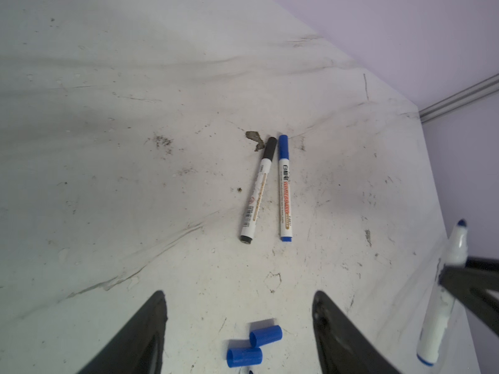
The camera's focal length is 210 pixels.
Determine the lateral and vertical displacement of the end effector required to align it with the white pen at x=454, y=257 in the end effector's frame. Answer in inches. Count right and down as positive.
[6.4, 1.2]

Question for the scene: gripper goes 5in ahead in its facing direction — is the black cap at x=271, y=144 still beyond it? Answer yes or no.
Yes

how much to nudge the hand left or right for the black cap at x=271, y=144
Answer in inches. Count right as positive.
1.7

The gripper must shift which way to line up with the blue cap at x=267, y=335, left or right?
right

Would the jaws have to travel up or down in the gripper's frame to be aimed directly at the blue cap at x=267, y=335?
down

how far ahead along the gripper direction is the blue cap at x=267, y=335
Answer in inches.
2.6

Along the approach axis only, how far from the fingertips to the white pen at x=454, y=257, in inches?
2.2

